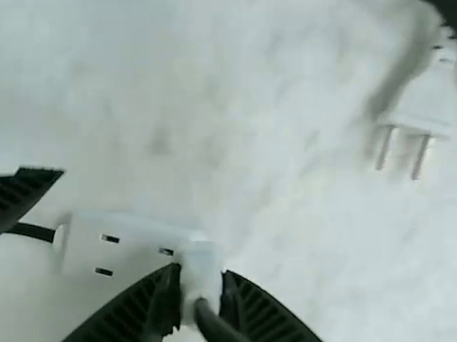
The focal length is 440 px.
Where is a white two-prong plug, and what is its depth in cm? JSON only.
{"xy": [421, 111], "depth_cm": 16.1}
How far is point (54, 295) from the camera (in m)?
0.185
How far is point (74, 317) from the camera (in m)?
0.184
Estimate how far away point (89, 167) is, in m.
0.182
